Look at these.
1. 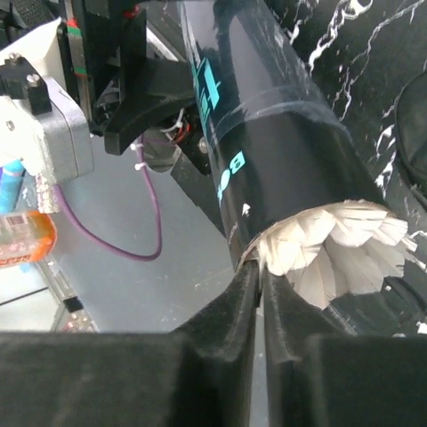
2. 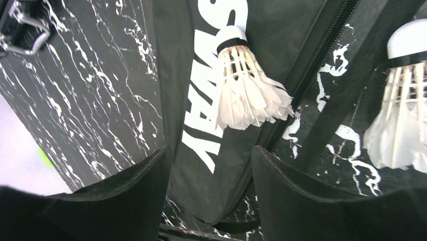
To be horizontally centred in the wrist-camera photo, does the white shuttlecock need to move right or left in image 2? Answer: left
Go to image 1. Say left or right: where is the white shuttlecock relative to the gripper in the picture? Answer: right
